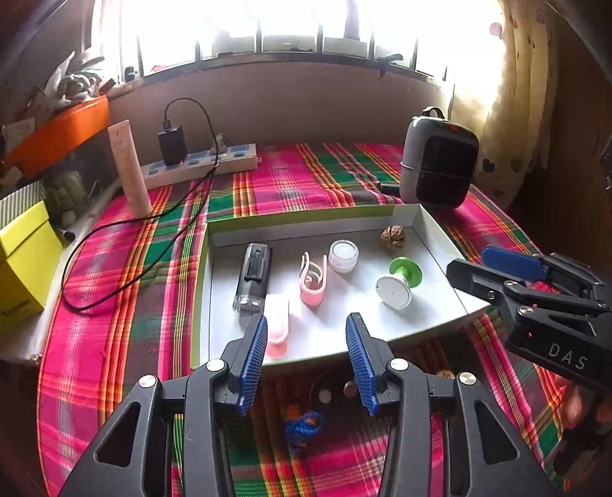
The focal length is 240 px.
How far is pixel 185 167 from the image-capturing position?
0.346 m

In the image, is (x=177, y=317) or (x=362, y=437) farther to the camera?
(x=177, y=317)

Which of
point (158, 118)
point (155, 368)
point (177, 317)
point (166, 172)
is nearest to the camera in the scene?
point (155, 368)

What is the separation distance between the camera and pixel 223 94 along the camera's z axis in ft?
1.317

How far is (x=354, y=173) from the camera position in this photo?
38.0cm

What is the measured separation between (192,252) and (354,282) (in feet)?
0.560

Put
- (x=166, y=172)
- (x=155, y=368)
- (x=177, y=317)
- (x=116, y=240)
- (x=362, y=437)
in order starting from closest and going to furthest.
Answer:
(x=362, y=437), (x=155, y=368), (x=177, y=317), (x=116, y=240), (x=166, y=172)

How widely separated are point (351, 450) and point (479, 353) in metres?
0.142

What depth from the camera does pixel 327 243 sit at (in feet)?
0.818

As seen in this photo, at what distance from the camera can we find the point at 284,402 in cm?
14.1

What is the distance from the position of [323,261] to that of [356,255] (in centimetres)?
3.2

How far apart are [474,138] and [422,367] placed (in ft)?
0.981

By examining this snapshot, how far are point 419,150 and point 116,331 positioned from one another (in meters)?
0.394

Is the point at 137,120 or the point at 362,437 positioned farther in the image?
the point at 137,120

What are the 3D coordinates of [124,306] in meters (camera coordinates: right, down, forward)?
(-0.184, 0.048, 0.184)

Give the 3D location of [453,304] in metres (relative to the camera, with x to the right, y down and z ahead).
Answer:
(0.146, 0.044, 0.197)

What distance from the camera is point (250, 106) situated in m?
0.436

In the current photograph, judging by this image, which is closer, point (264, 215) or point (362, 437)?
point (362, 437)

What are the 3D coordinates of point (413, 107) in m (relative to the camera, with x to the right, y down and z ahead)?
(0.300, -0.424, 0.507)

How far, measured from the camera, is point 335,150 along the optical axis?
459mm

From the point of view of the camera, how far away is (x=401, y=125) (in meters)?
0.538

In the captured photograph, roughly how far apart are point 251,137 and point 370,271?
43.7 centimetres

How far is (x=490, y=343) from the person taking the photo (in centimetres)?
16.5
